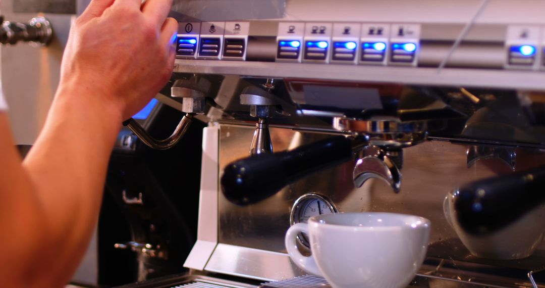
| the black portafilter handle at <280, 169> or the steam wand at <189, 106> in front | the black portafilter handle |
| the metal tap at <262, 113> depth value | 78 centimeters |
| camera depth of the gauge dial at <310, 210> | 91 centimeters |
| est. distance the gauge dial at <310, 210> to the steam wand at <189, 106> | 19 centimeters |
